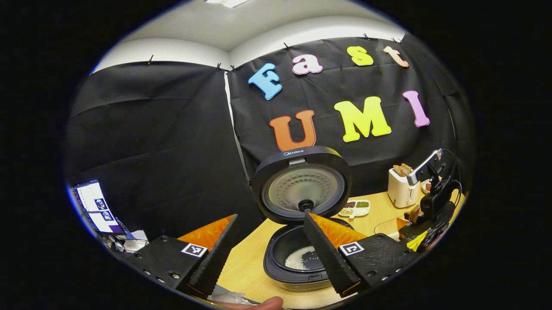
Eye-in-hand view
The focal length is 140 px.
**Work out how far the raised lid at <300, 183> is from the camera's viewpoint. Tell me briefly.**
The raised lid at <300, 183> sits 28.0 centimetres from the camera.

**Work out how far the spot at <285, 231> is from the camera's viewpoint. Tell me briefly.**
The spot at <285, 231> sits 29.5 centimetres from the camera.

**Work out how far the spot at <161, 139> is from the camera's viewpoint. Tell me briefly.**
The spot at <161, 139> sits 56.3 centimetres from the camera.

**Work out how far the spot at <236, 111> is from the camera's viewpoint. Tell me briefly.**
The spot at <236, 111> sits 101.1 centimetres from the camera.

**Work out how far the spot at <268, 55> is from the camera's viewpoint. Tell me briefly.**
The spot at <268, 55> sits 87.9 centimetres from the camera.

**Work out how far the spot at <257, 221> is from the camera's viewpoint. Tell me briefly.**
The spot at <257, 221> sits 102.4 centimetres from the camera.

**Is it more than 40 centimetres from the camera to the spot at <262, 62>?**
Yes

